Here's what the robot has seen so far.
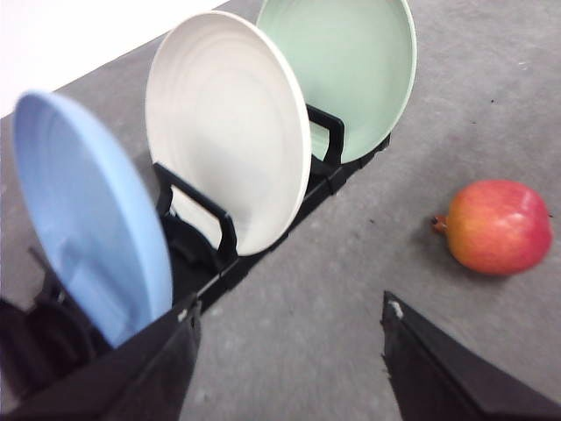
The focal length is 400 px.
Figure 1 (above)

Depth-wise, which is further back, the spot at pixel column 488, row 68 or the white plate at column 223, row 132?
the spot at pixel column 488, row 68
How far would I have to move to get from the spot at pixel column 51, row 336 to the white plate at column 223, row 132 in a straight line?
about 22.3 centimeters
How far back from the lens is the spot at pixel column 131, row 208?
about 21.5 centimeters
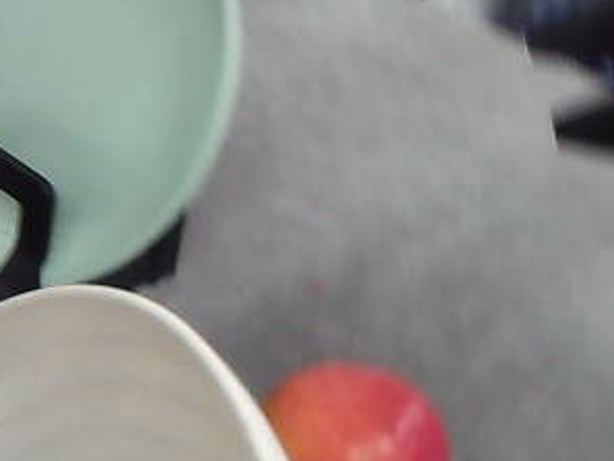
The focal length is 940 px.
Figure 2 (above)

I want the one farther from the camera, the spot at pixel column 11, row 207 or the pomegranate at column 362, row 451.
the spot at pixel column 11, row 207
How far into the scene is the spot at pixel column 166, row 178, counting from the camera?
about 40.1 centimeters
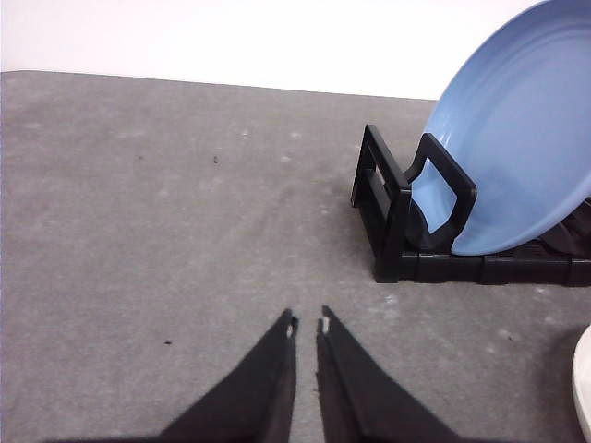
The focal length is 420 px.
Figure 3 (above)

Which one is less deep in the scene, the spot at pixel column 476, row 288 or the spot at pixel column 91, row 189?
the spot at pixel column 476, row 288
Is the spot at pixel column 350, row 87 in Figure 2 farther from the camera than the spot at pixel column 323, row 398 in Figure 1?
yep
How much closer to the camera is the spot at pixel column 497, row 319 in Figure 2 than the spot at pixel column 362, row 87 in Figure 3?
19.3 centimeters
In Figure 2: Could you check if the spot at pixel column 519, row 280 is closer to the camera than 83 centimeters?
yep
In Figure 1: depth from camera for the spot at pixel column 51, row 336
about 32.3 centimeters
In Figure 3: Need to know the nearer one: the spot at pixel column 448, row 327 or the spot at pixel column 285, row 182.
the spot at pixel column 448, row 327
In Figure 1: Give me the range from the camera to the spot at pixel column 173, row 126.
about 40.0 centimeters
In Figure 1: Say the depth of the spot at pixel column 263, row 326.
about 34.3 centimeters
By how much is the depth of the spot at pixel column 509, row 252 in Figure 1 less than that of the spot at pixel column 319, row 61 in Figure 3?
38.0 centimeters
